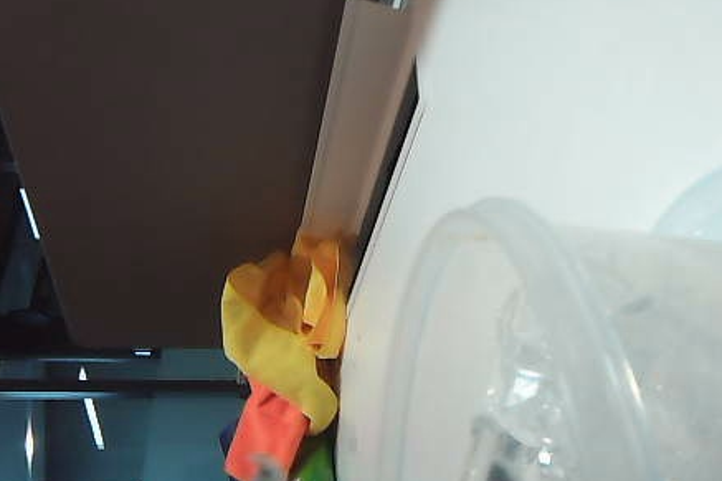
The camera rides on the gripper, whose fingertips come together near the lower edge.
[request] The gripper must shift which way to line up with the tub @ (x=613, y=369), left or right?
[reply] I'm going with right.
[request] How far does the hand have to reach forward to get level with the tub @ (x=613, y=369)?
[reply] Looks like 0.9cm.
